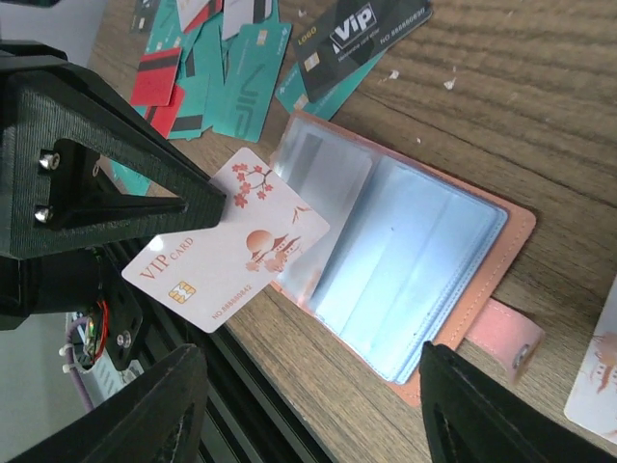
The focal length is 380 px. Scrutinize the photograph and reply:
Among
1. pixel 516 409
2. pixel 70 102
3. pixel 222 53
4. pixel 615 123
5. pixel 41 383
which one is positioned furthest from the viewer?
pixel 41 383

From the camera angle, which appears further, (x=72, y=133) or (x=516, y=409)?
(x=72, y=133)

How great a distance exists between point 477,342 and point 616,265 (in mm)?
60

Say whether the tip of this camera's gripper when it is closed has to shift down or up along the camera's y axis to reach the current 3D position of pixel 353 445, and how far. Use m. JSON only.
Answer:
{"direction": "down", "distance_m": 0.080}

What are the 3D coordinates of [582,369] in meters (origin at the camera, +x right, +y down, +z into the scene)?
(0.106, 0.053, 0.142)

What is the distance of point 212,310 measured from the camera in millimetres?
183

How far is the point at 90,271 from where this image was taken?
36.0 cm

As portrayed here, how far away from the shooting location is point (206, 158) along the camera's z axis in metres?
0.307

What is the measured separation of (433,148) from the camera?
0.189 m

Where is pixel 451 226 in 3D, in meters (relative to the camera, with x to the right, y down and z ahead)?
(0.066, -0.002, 0.171)

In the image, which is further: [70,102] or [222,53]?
[222,53]

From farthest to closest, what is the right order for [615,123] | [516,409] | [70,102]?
[615,123] > [70,102] > [516,409]

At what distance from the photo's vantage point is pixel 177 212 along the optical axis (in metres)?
0.152

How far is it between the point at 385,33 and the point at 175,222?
0.158m

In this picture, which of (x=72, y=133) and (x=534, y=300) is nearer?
(x=72, y=133)

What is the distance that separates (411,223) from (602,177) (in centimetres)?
7.7

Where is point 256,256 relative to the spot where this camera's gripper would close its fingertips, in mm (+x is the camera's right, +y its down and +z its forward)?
(-24, -23, 77)

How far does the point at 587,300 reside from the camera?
14.5 centimetres

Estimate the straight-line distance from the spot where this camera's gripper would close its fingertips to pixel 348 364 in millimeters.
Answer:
120

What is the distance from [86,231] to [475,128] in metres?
0.175

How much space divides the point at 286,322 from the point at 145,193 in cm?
21.2

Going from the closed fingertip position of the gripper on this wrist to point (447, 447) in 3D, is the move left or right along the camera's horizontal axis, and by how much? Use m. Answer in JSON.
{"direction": "right", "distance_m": 0.029}

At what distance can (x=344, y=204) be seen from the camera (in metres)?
0.204

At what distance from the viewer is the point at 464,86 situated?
18.3 cm

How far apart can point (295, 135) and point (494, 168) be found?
0.113 m

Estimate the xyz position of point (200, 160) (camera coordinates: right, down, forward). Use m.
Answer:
(-0.089, -0.059, 0.312)

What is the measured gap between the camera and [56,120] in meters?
0.120
